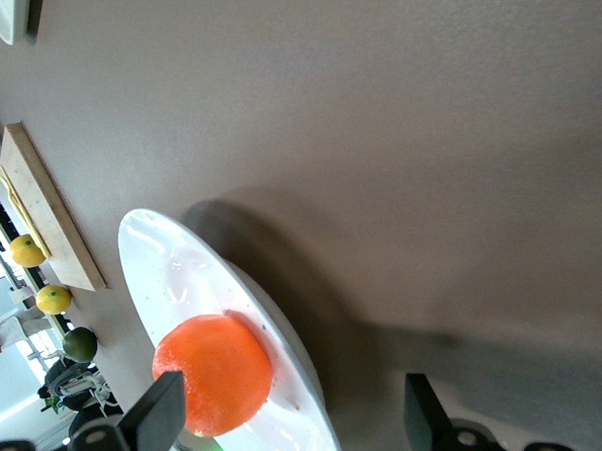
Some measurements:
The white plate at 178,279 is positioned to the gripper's left.
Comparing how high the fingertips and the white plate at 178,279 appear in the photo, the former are lower.
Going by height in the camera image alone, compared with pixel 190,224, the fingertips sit lower.
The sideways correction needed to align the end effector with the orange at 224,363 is 0.05 meters to the left.
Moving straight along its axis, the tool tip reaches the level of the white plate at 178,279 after 0.13 meters.
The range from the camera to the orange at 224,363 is 0.23 meters.
